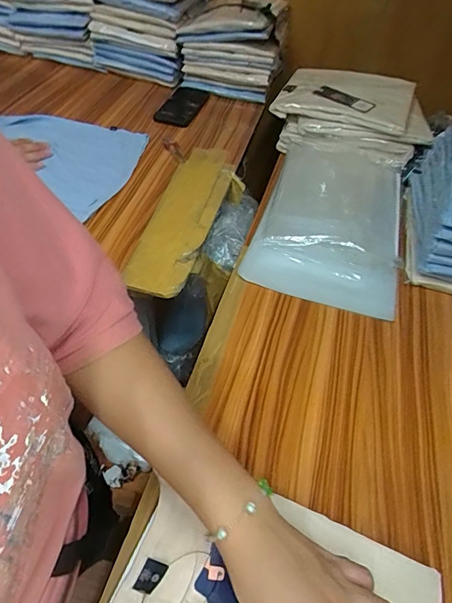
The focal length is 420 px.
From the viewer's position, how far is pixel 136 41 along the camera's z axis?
1009 millimetres

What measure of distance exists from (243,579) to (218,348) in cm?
29.1

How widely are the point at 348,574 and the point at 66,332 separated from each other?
10.70 inches

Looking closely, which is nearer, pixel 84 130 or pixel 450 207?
pixel 450 207

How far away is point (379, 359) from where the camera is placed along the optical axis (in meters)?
0.550

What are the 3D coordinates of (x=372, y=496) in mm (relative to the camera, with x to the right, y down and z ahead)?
(151, 200, 432)

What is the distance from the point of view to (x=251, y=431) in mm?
474

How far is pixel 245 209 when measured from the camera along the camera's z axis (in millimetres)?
816

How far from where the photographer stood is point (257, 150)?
0.967 metres

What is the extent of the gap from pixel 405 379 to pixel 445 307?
0.170m

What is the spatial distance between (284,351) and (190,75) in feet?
2.617

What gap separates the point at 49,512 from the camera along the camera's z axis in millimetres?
258

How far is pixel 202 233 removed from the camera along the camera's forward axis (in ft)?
2.259

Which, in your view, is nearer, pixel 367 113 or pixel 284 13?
pixel 367 113

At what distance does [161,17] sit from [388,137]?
23.37 inches

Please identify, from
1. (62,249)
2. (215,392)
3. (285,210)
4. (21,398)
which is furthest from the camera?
(285,210)

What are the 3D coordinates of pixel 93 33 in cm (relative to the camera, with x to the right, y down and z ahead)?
(-32.3, -65.4, 102.6)

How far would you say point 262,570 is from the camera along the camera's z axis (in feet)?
0.916

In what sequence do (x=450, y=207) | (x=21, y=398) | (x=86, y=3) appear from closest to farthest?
(x=21, y=398) < (x=450, y=207) < (x=86, y=3)

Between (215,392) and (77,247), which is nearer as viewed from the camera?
(77,247)

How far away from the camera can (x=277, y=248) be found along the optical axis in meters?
0.643

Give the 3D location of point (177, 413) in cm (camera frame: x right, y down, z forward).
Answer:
(-3.6, 8.4, 31.5)

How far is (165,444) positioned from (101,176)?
64.6 centimetres
